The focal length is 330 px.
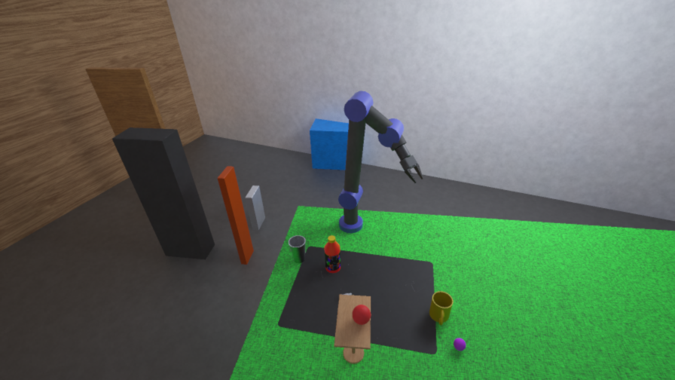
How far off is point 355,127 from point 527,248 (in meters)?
0.971

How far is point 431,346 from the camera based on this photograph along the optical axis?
1.120m

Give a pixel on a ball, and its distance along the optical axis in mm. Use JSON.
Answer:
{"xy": [361, 314], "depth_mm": 950}

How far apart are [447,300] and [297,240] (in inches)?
26.01

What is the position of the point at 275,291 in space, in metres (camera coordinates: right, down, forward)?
(-0.254, 0.414, 1.329)

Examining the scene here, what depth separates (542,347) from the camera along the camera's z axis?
1.107 metres

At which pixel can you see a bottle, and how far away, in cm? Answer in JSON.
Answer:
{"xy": [332, 255], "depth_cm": 133.9}

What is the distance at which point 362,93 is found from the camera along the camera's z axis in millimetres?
1276

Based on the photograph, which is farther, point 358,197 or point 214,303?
point 214,303

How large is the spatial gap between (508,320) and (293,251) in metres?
0.872

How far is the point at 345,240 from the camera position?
61.66 inches

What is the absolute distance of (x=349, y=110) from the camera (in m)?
1.253

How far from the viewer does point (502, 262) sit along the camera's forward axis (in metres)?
1.427

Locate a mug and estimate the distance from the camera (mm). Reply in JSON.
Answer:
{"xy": [438, 311], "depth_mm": 1163}

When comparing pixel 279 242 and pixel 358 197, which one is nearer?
pixel 358 197

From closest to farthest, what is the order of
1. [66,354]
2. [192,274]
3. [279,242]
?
[66,354]
[192,274]
[279,242]

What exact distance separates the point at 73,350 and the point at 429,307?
226.2cm

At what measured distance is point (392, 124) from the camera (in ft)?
4.437

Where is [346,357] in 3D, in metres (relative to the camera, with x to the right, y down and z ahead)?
(0.032, 0.559, 1.090)

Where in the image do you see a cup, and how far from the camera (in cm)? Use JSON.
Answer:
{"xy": [297, 251], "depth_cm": 139.6}

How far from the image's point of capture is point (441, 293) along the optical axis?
3.956 feet
